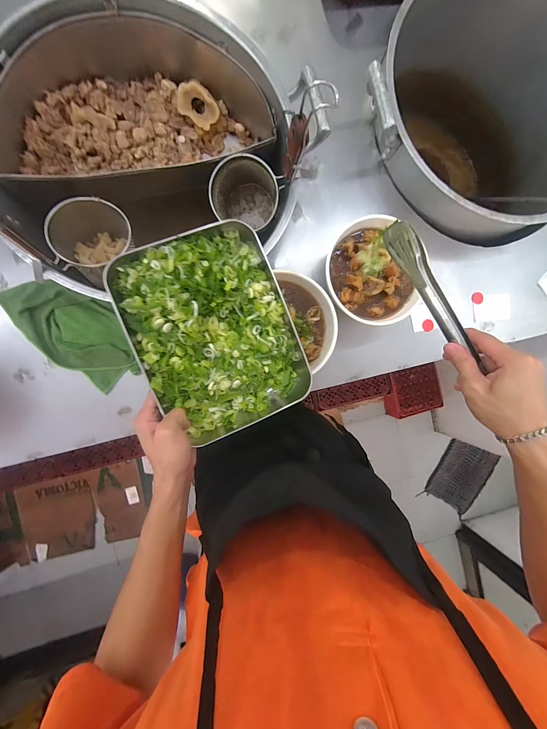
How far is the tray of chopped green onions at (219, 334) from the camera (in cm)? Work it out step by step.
Edge pixels: (171, 237), (251, 426)
True size ≈ 27.0 cm
Size in pixels = √((251 − 171)² + (426 − 237)²) = 205 px
Focal length ≈ 290 px
Depth = focal length × true size / size in pixels = 290 × 27.0 / 205 = 38.2 cm
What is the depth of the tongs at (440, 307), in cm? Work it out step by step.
Edge pixels: (390, 224), (484, 374)
True size ≈ 22.0 cm
Size in pixels = √((484 − 390)² + (374 − 224)²) = 177 px
Depth = focal length × true size / size in pixels = 290 × 22.0 / 177 = 36.0 cm
